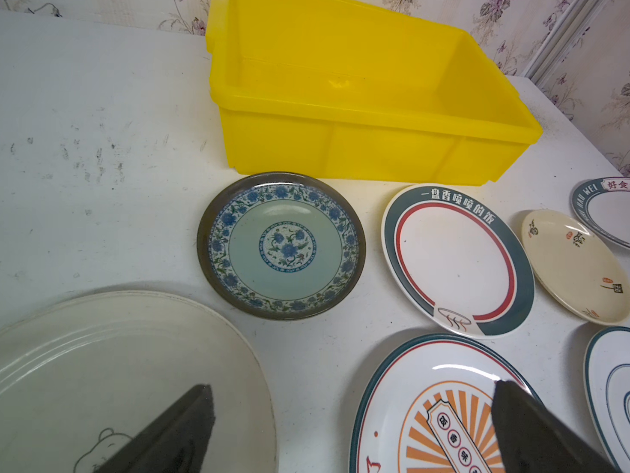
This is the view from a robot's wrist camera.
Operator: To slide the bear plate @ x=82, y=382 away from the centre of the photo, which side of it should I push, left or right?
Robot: right
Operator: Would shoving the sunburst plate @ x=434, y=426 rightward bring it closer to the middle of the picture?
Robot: no
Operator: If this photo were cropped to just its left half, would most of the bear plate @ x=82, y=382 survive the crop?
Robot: yes
